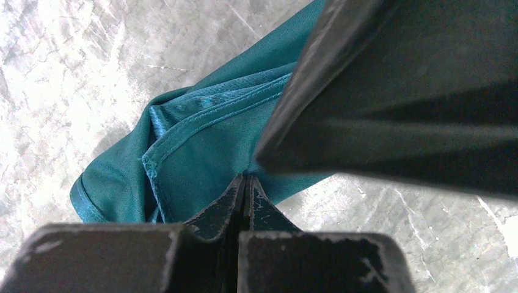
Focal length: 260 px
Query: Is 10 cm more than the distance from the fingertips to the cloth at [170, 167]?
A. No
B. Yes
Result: B
